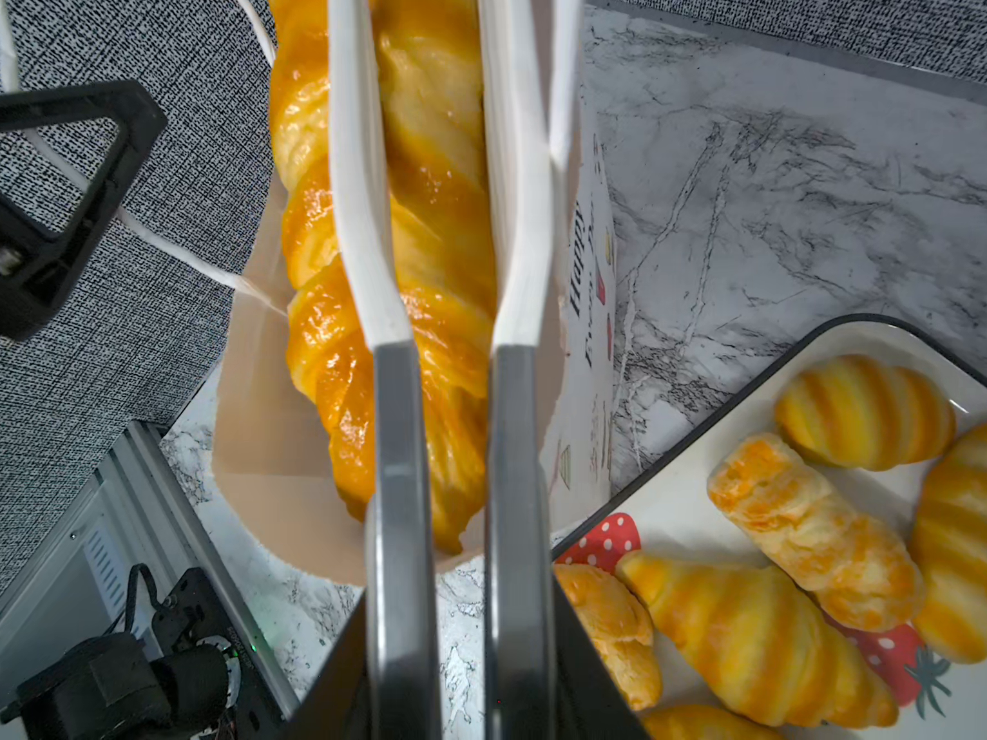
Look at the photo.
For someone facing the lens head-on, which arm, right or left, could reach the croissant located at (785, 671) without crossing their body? Left
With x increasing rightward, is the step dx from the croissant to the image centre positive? No
